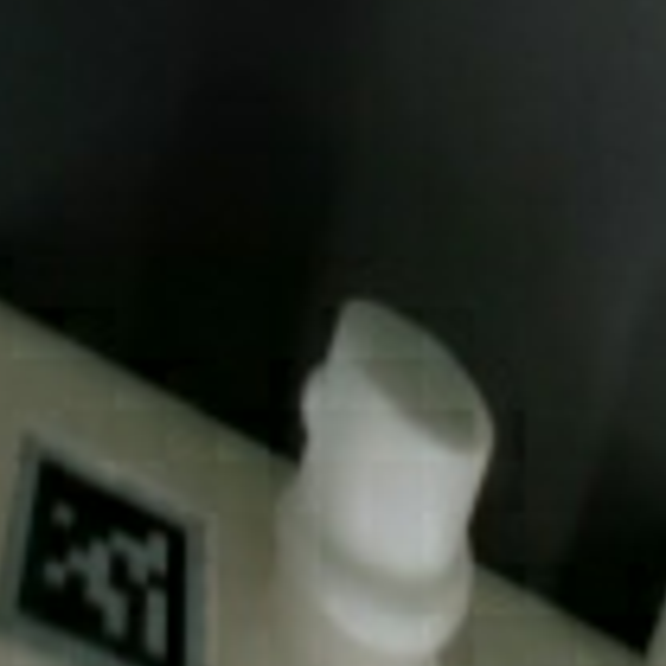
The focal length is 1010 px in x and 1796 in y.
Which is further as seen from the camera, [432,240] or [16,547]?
[432,240]

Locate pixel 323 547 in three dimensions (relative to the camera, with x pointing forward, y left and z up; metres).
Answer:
(0.117, 0.001, -0.014)

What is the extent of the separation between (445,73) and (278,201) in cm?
2.6

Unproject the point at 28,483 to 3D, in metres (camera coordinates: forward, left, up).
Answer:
(0.122, 0.037, -0.010)

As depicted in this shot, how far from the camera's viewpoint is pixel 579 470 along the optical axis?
0.161 meters

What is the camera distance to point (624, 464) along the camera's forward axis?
0.532ft

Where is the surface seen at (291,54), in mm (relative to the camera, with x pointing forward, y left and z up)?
(140, 6, 22)

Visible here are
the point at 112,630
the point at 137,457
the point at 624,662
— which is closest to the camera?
the point at 112,630

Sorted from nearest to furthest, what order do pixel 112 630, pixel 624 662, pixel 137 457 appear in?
pixel 112 630, pixel 137 457, pixel 624 662

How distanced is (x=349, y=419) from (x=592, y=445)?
0.197 feet

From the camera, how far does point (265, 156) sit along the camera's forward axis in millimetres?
142

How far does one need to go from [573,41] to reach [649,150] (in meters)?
0.016

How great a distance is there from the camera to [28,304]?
143 millimetres

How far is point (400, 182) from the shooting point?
0.146 meters

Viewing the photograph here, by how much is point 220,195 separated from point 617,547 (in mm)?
72

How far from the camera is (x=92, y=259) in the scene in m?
0.142

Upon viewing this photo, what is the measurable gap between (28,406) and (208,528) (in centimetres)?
2.5

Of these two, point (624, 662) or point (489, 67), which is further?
point (624, 662)

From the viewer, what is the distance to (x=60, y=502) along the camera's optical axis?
4.84 inches

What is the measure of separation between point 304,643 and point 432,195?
46 millimetres

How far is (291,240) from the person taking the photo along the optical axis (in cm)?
14.6

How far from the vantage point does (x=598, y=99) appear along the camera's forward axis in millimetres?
147

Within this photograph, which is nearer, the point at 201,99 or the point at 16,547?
the point at 16,547
